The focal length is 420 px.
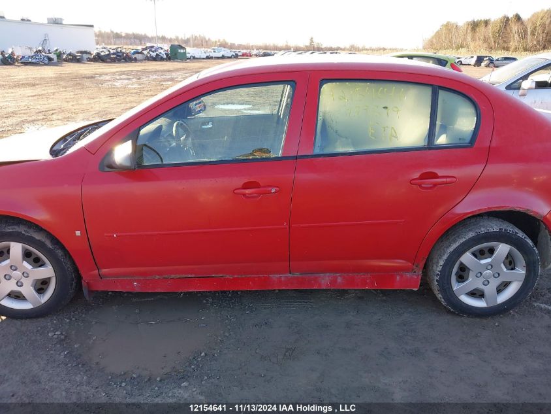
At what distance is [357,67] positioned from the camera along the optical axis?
283cm

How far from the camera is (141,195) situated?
8.86 feet

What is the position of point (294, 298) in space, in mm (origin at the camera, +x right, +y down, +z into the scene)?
(154, 729, 3318)

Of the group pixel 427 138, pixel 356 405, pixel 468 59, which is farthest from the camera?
pixel 468 59

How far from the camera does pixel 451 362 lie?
2.65m

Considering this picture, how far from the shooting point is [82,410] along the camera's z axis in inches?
91.1

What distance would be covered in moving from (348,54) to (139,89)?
1729cm

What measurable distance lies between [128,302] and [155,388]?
992mm

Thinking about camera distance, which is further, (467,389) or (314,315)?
(314,315)

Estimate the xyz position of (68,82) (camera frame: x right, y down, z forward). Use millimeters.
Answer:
(-11115, -6687, 22321)

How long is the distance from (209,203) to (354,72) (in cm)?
130

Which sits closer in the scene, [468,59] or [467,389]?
[467,389]

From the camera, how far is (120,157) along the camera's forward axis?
2.66m

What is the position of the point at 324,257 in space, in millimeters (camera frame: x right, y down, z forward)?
(346, 352, 2918)

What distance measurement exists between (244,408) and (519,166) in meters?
2.29

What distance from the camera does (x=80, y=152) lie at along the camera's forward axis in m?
2.78

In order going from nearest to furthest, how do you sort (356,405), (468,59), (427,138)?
(356,405) < (427,138) < (468,59)

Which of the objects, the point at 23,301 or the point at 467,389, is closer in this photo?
the point at 467,389

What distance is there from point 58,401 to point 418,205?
2.48 m

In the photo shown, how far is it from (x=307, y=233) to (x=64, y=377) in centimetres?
176

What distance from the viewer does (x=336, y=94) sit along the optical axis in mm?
2793

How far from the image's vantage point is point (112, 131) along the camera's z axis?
9.10 feet

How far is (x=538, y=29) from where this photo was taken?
47.4m
